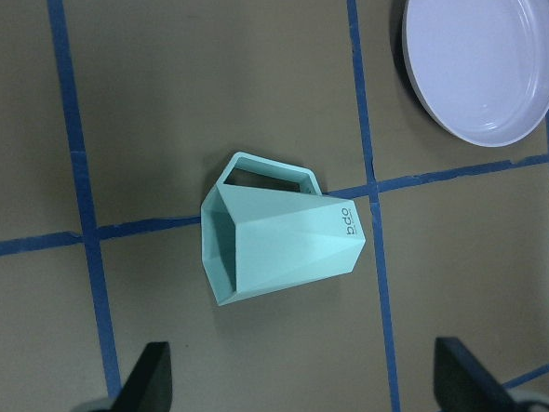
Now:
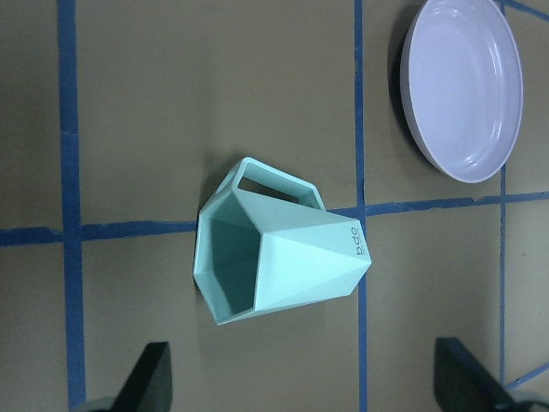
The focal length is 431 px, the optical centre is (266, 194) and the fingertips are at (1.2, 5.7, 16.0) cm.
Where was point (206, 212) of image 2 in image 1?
[206, 206]
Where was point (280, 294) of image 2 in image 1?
[263, 277]
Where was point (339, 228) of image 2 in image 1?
[326, 210]
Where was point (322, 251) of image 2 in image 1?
[305, 235]
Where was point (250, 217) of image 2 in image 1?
[228, 209]
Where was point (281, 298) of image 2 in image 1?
[265, 280]
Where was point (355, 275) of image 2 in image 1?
[351, 253]
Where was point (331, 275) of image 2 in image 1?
[320, 255]
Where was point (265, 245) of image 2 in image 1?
[240, 234]
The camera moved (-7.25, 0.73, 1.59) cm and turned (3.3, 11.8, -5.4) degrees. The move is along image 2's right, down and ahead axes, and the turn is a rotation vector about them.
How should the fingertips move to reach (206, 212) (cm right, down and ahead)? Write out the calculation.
Same point in image 1: (206, 206)
Lens distortion: small
With the camera's turn undone = (206, 206) rotated by (-3.3, -11.8, 5.4) degrees = (109, 222)
Disparity in x = 109 - 206 = -97 px
Pixels from centre = 109 - 266 = -157 px
Depth = (focal length · move right - pixels from centre · move ahead) / disparity = (431 · (-7.25) - (-157) · 1.59) / (-97) = (-3124.75 - (-249.63)) / (-97) = -2875.12 / (-97) = 29.6 cm
Right of the camera = (x - centre x) · depth / focal length = (206 - 266) · 29.6 / 431 = -4.1 cm
Down from the camera = (y - centre y) · depth / focal length = (212 - 194) · 29.6 / 431 = 1.2 cm
Offset = (right, down, depth) - fingertips = (-4.1, 1.2, 29.6) - (1.2, 5.7, 16.0) = (-5.3, -4.5, 13.6) cm
Between the fingers? no
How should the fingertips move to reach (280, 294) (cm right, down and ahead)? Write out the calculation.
Same point in image 1: (263, 277)
Lens distortion: small
With the camera's turn undone = (263, 277) rotated by (-3.3, -11.8, 5.4) degrees = (163, 301)
Disparity in x = 163 - 280 = -117 px
Pixels from centre = 163 - 266 = -103 px
Depth = (focal length · move right - pixels from centre · move ahead) / disparity = (431 · (-7.25) - (-103) · 1.59) / (-117) = (-3124.75 - (-163.77)) / (-117) = -2960.98 / (-117) = 25.3 cm
Right of the camera = (x - centre x) · depth / focal length = (280 - 266) · 25.3 / 431 = 0.8 cm
Down from the camera = (y - centre y) · depth / focal length = (294 - 194) · 25.3 / 431 = 5.9 cm
Offset = (right, down, depth) - fingertips = (0.8, 5.9, 25.3) - (1.2, 5.7, 16.0) = (-0.4, 0.2, 9.3) cm
Between the fingers? no
